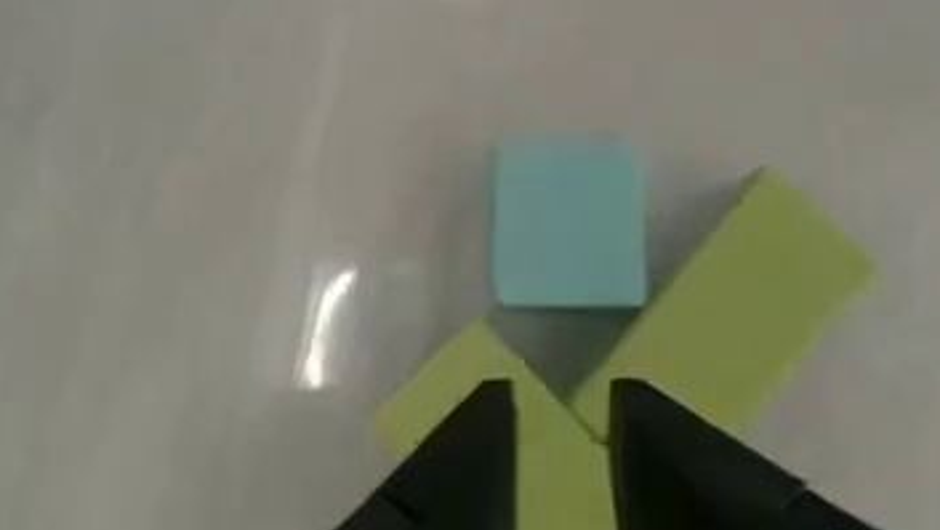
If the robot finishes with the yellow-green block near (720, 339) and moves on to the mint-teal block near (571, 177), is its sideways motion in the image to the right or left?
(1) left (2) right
(1)

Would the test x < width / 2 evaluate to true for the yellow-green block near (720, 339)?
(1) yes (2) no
(2)

